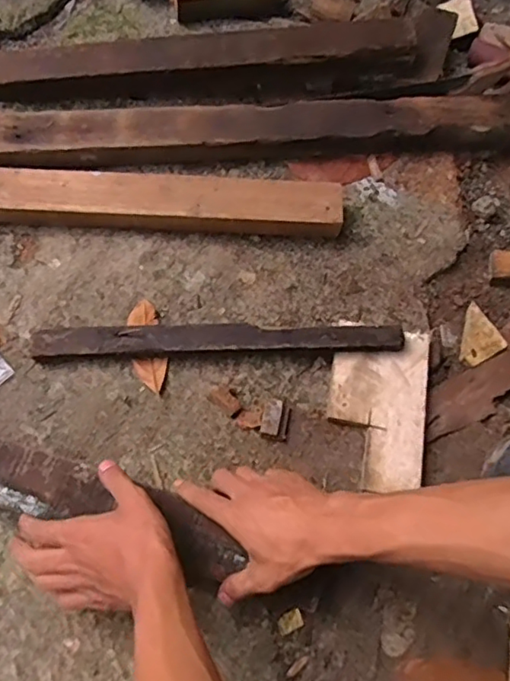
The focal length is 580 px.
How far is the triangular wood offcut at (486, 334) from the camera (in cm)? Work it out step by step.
Edges: (468, 305), (506, 348)
Actual span ≈ 6.7 cm
Span in the image = √((506 - 468)² + (348 - 305)²) = 57 px
Distance from the camera = focal length × actual span / span in the image = 580 × 6.7 / 57 = 68.2 cm
